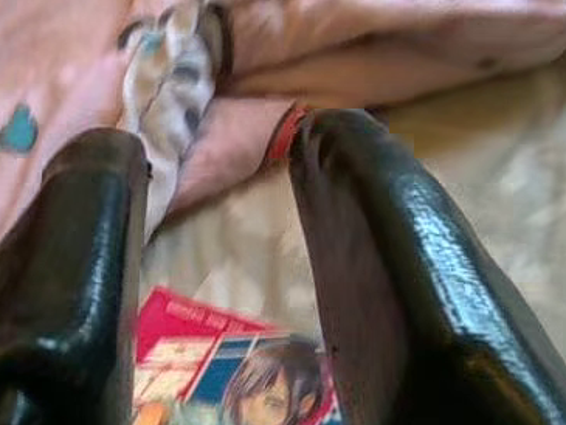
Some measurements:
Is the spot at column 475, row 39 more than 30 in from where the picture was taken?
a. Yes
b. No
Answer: b
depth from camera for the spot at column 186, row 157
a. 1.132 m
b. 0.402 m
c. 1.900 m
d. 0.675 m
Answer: b
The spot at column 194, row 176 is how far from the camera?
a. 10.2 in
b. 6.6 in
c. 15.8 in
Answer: c
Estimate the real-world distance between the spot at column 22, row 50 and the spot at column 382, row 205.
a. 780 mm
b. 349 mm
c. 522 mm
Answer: c
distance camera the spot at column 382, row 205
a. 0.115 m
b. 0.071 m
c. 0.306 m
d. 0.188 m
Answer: b
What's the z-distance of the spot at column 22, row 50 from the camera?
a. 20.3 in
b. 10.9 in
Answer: a
